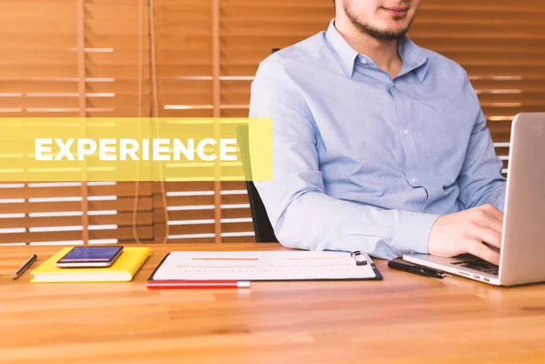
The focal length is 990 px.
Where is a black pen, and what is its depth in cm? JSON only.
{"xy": [416, 269], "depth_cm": 135.2}
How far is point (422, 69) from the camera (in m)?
1.947
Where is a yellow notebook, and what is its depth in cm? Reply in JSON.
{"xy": [93, 273], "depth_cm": 132.0}
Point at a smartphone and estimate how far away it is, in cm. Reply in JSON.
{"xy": [90, 257], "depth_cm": 136.7}
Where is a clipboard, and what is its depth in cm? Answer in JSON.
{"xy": [264, 266], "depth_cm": 138.1}
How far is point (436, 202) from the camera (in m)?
1.856
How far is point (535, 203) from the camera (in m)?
1.236
